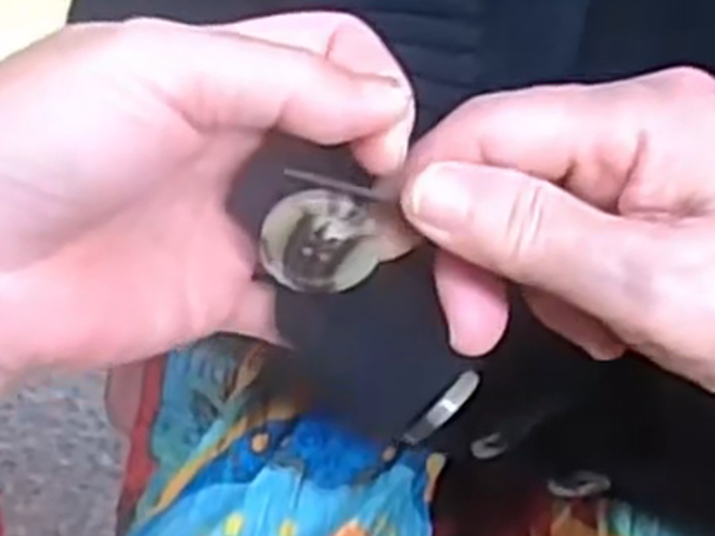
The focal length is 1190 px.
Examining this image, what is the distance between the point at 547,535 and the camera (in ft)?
1.91

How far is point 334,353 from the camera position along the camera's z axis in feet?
0.94

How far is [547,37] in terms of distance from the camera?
0.28 m

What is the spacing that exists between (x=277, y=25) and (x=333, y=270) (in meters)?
0.06

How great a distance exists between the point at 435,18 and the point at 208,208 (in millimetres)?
68

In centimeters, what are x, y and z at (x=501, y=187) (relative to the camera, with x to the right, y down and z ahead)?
(2.9, -1.6, 24.2)

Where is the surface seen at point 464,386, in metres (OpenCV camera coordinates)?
(0.030, 0.033, 0.329)

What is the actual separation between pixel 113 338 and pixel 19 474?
0.82m

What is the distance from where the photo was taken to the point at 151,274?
255 mm

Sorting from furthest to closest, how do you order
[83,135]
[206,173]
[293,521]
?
1. [293,521]
2. [206,173]
3. [83,135]

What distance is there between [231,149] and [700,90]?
9.7 cm

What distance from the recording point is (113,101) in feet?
0.71

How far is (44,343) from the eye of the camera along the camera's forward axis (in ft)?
0.77

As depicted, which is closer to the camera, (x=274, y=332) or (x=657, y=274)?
(x=657, y=274)

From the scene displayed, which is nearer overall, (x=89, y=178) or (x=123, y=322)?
(x=89, y=178)

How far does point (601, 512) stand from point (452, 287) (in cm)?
33.3

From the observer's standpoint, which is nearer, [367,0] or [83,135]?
[83,135]

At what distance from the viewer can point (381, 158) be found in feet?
0.81

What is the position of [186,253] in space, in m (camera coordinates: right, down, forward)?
(-0.038, -0.003, 0.262)

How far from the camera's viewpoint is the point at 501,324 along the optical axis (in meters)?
0.27

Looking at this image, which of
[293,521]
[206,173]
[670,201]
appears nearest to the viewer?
[670,201]

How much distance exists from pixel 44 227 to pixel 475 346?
101mm

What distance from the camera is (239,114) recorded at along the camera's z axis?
0.23m
